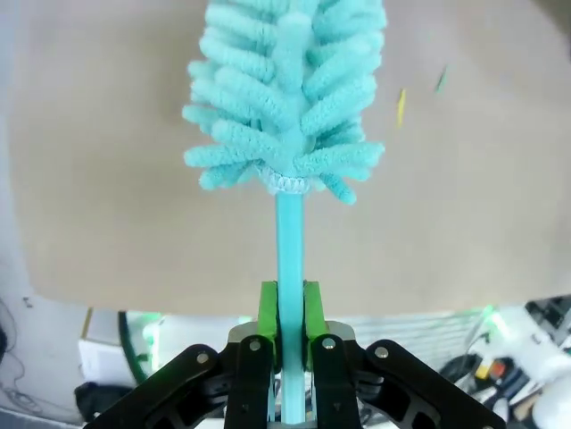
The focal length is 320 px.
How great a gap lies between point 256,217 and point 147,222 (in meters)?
0.096

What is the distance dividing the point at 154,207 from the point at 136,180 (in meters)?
0.029

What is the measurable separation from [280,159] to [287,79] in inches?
1.00

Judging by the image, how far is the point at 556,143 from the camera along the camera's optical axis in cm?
33.0

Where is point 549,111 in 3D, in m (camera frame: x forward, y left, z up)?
(0.301, -0.339, 0.139)

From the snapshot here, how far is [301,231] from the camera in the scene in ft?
0.400

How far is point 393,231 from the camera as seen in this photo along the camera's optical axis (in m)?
0.329

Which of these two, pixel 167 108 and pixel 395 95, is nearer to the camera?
pixel 167 108

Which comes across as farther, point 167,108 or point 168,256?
point 168,256

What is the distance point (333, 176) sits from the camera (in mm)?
115

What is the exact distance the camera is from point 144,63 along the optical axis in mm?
200

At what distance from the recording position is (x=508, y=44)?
0.812 ft

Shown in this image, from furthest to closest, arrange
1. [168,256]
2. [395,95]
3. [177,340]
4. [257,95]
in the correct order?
1. [177,340]
2. [168,256]
3. [395,95]
4. [257,95]

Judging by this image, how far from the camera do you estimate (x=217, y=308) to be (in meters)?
0.326

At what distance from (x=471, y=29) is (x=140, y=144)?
31.4 centimetres

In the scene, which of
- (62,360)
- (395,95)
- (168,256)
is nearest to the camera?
(395,95)

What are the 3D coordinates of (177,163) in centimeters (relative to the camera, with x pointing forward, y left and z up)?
(24.3, 8.6, 4.4)

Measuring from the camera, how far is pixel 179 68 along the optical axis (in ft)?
0.683

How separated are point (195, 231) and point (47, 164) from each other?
0.474ft

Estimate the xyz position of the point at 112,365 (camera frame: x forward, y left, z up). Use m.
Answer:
(0.893, 0.575, -0.482)

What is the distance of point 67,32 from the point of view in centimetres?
17.0

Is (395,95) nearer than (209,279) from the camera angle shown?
Yes

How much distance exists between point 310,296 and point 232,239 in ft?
0.545
